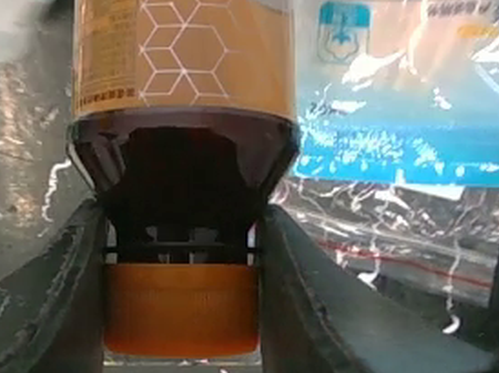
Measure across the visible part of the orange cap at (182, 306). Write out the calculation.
Actual span ≈ 1.5 cm
Opposite edges: (182, 264), (182, 357)
Span in the image = 357 - 264 = 93 px
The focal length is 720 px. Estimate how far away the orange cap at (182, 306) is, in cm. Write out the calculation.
Depth = focal length · actual span / span in the image = 720 · 1.5 / 93 = 11.6 cm
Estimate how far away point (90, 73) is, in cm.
12.8
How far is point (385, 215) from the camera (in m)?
0.235
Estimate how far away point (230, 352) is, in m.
0.122
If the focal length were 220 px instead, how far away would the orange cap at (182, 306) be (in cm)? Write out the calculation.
Depth = focal length · actual span / span in the image = 220 · 1.5 / 93 = 3.5 cm
